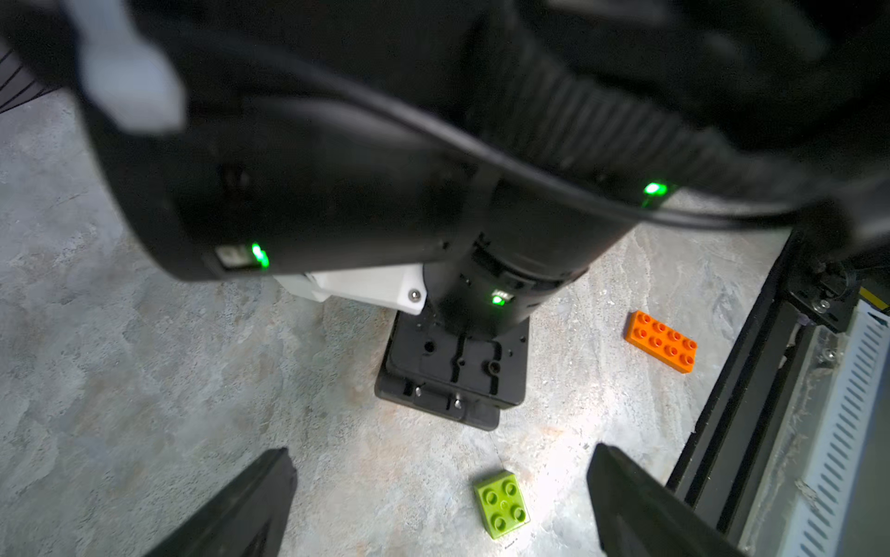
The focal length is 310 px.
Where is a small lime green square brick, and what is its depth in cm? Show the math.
Location: (505, 513)
Opposite edges: (481, 511), (522, 497)
Size in the image = √((522 - 481)² + (511 - 497)²) = 43 px
True size ≈ 3.4 cm
Distance = focal length × true size / size in the image = 310 × 3.4 / 43 = 24.5 cm
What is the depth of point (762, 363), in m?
0.316
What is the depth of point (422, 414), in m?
0.269
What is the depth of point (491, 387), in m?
0.168
